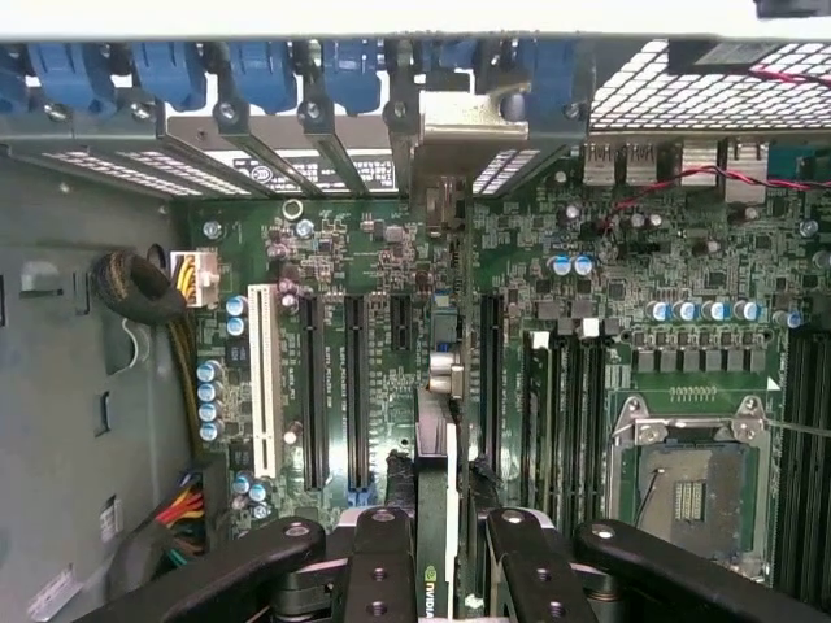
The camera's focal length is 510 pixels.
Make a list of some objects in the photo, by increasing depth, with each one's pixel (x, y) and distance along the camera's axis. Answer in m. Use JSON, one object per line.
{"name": "blue plastic latch", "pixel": [549, 64], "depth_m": 0.106}
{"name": "blue plastic latch", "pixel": [262, 74], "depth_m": 0.106}
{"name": "blue plastic latch", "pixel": [77, 77], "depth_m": 0.107}
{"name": "blue plastic latch", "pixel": [173, 73], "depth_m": 0.107}
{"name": "blue plastic latch", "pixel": [352, 81], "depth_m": 0.108}
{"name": "blue silver capacitor", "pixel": [582, 265], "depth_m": 0.222}
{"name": "white PCI slot", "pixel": [264, 329], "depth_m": 0.223}
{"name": "blue silver capacitor", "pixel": [561, 265], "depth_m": 0.223}
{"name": "black PCIe slot", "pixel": [355, 306], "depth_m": 0.224}
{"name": "black PCIe slot", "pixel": [400, 305], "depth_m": 0.225}
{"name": "blue silver capacitor", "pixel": [236, 305], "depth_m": 0.226}
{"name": "blue silver capacitor", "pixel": [236, 326], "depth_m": 0.226}
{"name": "black memory slot", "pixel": [310, 310], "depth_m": 0.226}
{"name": "blue silver capacitor", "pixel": [210, 370], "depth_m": 0.228}
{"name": "blue silver capacitor", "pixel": [208, 392], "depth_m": 0.229}
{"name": "black PCIe slot", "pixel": [491, 344], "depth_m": 0.230}
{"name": "blue silver capacitor", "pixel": [210, 431], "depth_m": 0.230}
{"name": "blue silver capacitor", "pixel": [242, 483], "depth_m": 0.233}
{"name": "blue silver capacitor", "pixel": [257, 492], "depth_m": 0.233}

